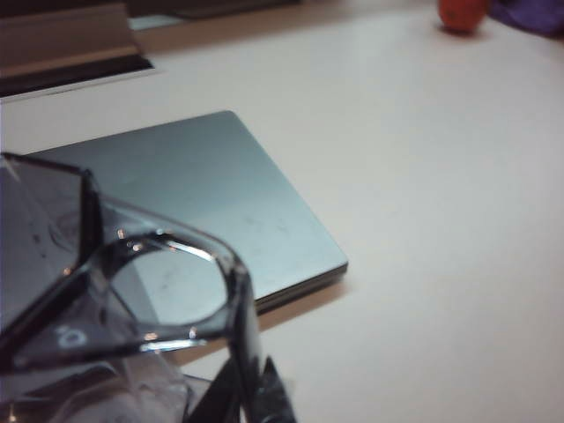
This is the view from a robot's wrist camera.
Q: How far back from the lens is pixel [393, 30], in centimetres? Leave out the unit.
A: 65.1
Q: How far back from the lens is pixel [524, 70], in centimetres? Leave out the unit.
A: 55.2
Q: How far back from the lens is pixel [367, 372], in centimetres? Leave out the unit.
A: 24.1
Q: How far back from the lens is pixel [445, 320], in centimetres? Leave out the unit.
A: 26.8
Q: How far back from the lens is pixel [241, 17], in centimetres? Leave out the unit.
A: 67.8
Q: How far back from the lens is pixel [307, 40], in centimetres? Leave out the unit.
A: 61.2
